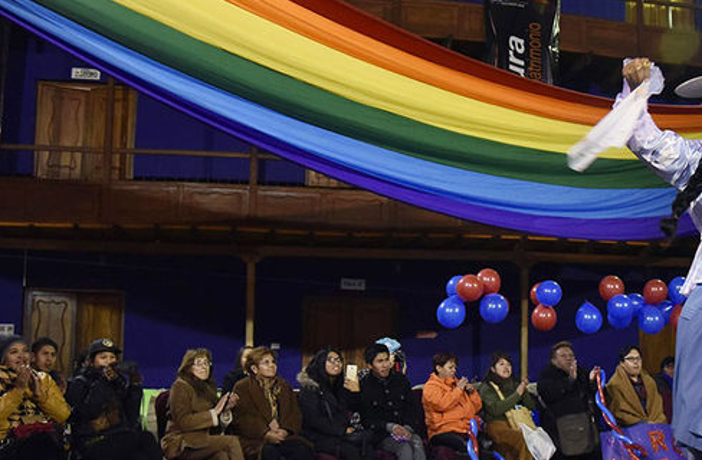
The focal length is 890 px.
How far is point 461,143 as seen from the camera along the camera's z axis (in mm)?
3890

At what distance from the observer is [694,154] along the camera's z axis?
285 cm

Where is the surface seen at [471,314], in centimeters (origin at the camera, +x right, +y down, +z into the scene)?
(185, 129, 1364)

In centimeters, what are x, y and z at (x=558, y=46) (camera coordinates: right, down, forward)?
(295, -261, 1252)

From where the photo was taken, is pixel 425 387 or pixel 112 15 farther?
pixel 425 387

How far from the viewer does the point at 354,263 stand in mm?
13762

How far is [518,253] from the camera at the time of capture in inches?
498

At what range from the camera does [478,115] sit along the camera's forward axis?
394 cm

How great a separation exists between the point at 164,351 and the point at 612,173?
10241 mm

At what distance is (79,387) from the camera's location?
17.4ft

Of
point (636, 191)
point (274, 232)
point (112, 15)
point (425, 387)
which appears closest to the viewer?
point (112, 15)

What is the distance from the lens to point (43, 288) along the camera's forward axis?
43.3 ft

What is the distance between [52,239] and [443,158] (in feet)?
31.5

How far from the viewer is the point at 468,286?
8811 millimetres

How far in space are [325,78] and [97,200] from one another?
894cm

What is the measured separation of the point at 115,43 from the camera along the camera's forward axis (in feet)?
10.5

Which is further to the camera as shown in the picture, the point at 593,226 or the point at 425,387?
the point at 425,387

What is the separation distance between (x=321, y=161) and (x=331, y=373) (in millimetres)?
3329

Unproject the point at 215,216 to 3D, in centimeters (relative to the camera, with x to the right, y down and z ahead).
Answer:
(-180, -18, 1194)

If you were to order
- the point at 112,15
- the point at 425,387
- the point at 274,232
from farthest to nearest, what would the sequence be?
1. the point at 274,232
2. the point at 425,387
3. the point at 112,15

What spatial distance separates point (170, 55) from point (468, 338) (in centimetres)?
1106

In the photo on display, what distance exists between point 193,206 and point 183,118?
2412 millimetres

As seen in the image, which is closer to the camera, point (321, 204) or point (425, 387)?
point (425, 387)
